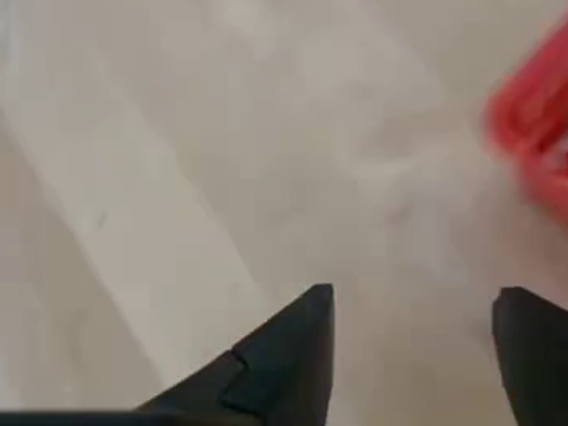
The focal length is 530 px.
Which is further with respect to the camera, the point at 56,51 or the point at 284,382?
the point at 56,51

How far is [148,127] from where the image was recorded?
21.9 centimetres

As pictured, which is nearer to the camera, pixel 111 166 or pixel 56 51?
pixel 111 166

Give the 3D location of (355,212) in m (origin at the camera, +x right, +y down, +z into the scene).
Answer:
(0.026, 0.000, 0.188)

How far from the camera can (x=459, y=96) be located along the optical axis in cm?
18.7

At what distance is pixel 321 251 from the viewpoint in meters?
0.188

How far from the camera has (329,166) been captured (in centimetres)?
19.5

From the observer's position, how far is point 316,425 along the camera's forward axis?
0.087 metres

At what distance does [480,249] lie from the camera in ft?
0.566

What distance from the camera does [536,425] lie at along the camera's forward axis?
8.1cm

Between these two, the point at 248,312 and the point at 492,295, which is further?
the point at 248,312

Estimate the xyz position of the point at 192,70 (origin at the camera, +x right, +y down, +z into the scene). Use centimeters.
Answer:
(-3.5, -5.7, 22.0)

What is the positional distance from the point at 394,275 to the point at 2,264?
0.152 meters

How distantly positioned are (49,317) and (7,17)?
0.136 meters

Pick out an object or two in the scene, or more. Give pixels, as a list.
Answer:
- red bin (552, 163)

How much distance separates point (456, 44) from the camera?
0.192 meters

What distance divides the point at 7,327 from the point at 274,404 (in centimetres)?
18.3

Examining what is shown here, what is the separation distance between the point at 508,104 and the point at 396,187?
0.049 m
